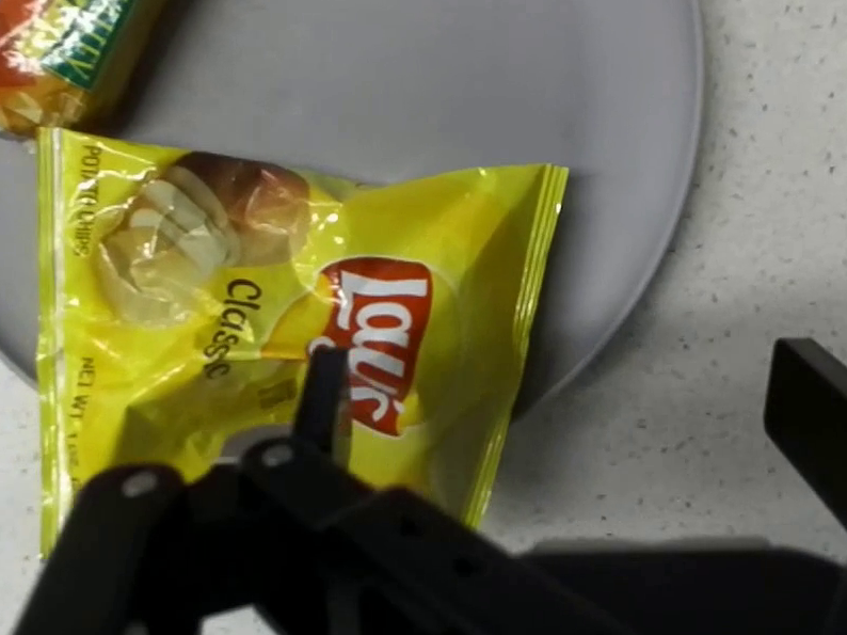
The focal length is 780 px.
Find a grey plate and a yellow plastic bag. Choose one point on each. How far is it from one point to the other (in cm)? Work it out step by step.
Grey plate: pixel (389, 45), depth ≈ 25.5 cm
Yellow plastic bag: pixel (228, 264), depth ≈ 23.2 cm
Offset in the image plane ≈ 8.6 cm
Depth offset = 25.5 − 23.2 = 2.3 cm
Total distance = √(offset in the image plane² + depth offset²) = √(8.6² + 2.3²) = 8.9 cm
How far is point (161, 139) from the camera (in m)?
0.264
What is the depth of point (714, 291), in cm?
27.5
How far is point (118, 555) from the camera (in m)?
0.091
